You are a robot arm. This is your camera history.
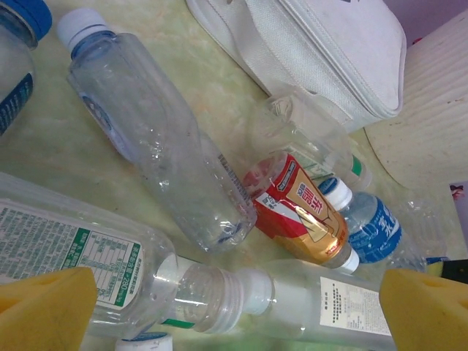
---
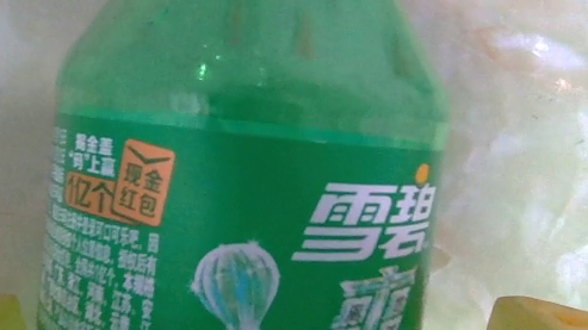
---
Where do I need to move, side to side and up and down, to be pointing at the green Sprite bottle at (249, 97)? Jog 0.1 centimetres left and 4.5 centimetres up.
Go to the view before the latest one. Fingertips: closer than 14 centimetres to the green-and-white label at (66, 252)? Yes.
